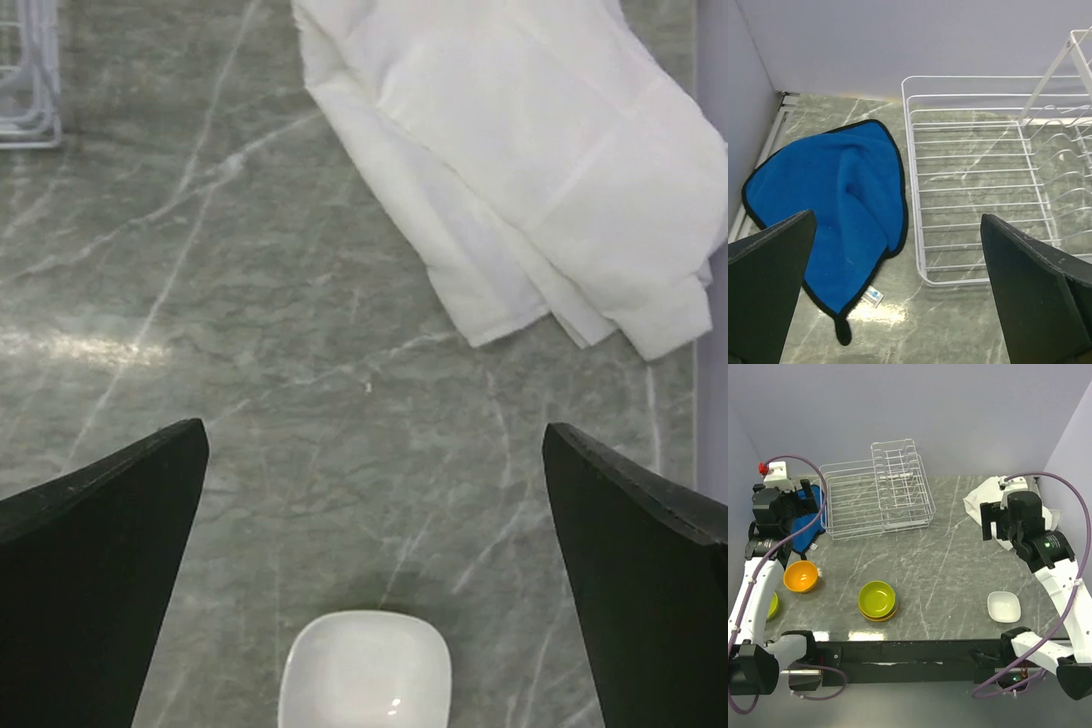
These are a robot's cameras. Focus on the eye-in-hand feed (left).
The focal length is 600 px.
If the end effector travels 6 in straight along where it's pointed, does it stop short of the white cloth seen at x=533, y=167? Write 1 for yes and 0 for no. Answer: 1
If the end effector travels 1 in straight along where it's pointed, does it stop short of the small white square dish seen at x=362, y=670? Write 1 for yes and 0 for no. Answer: 0
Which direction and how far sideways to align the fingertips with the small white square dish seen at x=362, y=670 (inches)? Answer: left by 0.6 in
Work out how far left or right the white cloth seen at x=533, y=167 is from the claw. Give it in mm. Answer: right by 106 mm
